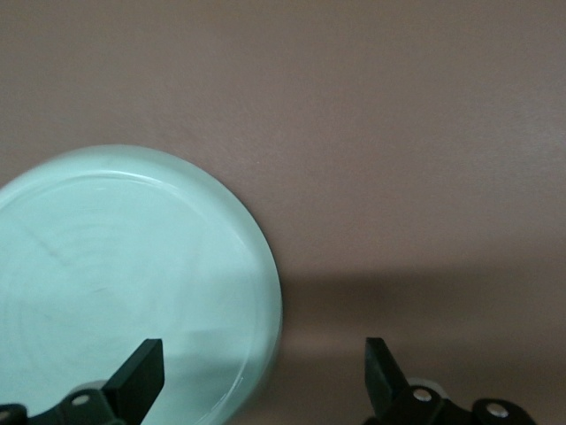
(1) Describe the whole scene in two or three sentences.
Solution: A round, pale mint-green object that looks like a plate lies on a plain brownish surface, partly cut off by the left edge of the photo. The two black fingers of a gripper reach in from the bottom, the left one overlapping the round object. A soft shadow falls across the lower right of the surface.
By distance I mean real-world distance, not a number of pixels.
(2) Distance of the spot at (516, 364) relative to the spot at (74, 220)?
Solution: 27.8 centimeters
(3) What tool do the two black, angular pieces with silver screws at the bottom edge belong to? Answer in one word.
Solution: Gripper
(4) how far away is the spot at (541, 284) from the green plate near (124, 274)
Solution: 25.2 centimeters
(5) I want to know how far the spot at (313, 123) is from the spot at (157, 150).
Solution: 9.7 centimeters
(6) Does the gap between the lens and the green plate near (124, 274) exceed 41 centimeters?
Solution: nope
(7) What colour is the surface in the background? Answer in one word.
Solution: Brown
